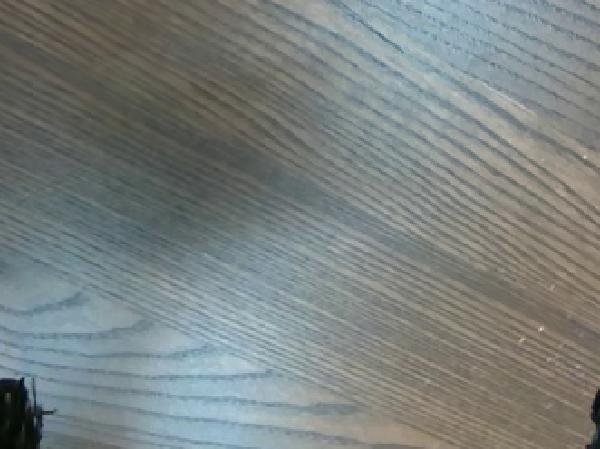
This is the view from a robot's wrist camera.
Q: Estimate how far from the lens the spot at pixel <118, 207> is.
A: 9.9 inches
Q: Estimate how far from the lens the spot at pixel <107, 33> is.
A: 9.0 inches
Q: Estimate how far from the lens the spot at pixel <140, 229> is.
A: 10.1 inches
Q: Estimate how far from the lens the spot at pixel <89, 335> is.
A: 10.8 inches
